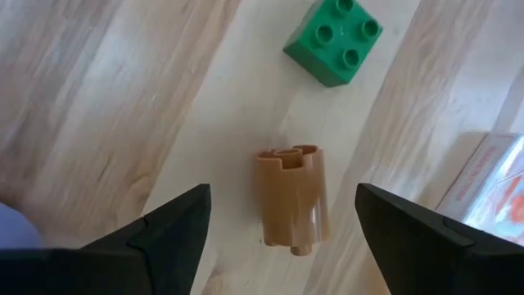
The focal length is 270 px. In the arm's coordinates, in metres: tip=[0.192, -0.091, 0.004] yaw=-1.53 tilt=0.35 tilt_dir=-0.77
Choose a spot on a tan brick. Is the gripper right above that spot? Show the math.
Tan brick: pixel (292, 197)
Spot straight below the gripper: (288, 196)
Offset right in the picture ≈ 0.000 m
Offset up in the picture ≈ 0.001 m
Picture right, in the arm's axes = (cos(yaw), sin(yaw)) = (cos(-1.53), sin(-1.53)) = (0.041, -0.999)
Picture up, in the arm's axes = (-sin(yaw), cos(yaw)) = (0.999, 0.041)
Move = offset right · picture right + offset up · picture up = 0.000 · (0.041, -0.999) + 0.001 · (0.999, 0.041) = (0.001, 0.000) m
New position = tip + move = (0.192, -0.091) + (0.001, 0.000) = (0.193, -0.091) m
Distance to move = √(0.001² + 0.000²) = 0.001 m
Lined up (within 0.02 m)? 0.001 < 0.02, so yes
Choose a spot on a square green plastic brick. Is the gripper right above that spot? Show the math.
Square green plastic brick: pixel (335, 39)
Spot straight below the gripper: (288, 196)
Offset right in the picture ≈ 0.020 m
Offset up in the picture ≈ 0.064 m
Picture right, in the arm's axes = (cos(yaw), sin(yaw)) = (cos(-1.53), sin(-1.53)) = (0.041, -0.999)
Picture up, in the arm's axes = (-sin(yaw), cos(yaw)) = (0.999, 0.041)
Move = offset right · picture right + offset up · picture up = 0.020 · (0.041, -0.999) + 0.064 · (0.999, 0.041) = (0.065, -0.017) m
New position = tip + move = (0.192, -0.091) + (0.065, -0.017) = (0.257, -0.108) m
Distance to move = √(0.065² + (-0.017)²) = 0.067 m
Lined up (within 0.02 m)? 0.067 ≥ 0.02, so no
